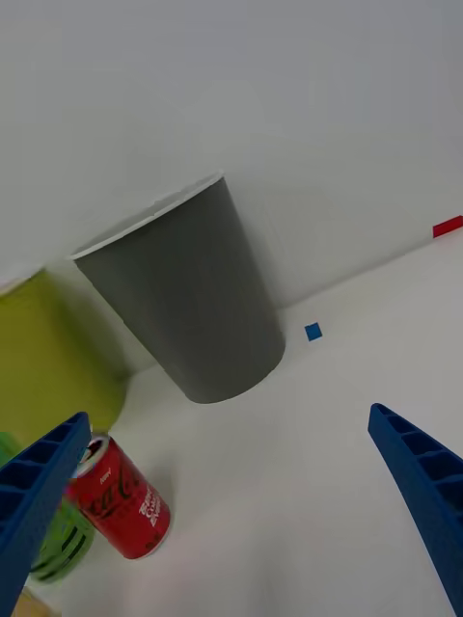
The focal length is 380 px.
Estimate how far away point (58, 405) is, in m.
0.476
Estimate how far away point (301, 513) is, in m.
0.285
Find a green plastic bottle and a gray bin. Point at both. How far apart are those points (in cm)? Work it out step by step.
Green plastic bottle: at (53, 551), depth ≈ 33.0 cm
Gray bin: at (188, 301), depth ≈ 39.9 cm
Offset across the image ≈ 24.9 cm
Depth offset = 39.9 - 33.0 = 6.9 cm
Total distance = √(offset across the image² + depth offset²) = √(24.9² + 6.9²) = 25.8 cm
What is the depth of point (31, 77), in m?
0.467
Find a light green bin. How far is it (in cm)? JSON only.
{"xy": [43, 362], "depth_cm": 46.2}
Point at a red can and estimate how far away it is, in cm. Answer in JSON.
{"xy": [121, 497], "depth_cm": 28.6}
